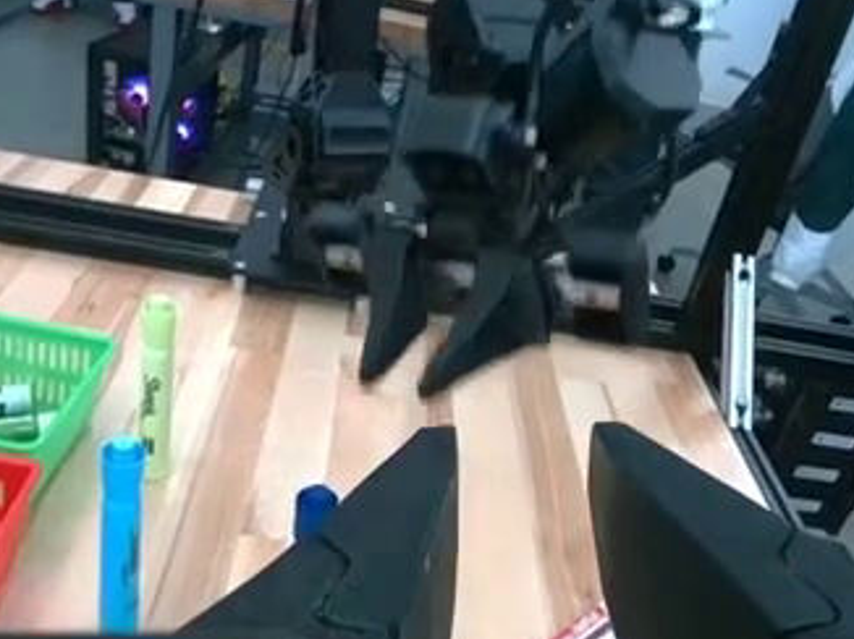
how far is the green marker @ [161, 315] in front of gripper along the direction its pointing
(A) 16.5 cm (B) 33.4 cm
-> B
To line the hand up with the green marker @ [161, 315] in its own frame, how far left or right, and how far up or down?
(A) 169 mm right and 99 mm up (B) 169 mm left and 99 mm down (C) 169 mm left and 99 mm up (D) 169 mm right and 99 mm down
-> B
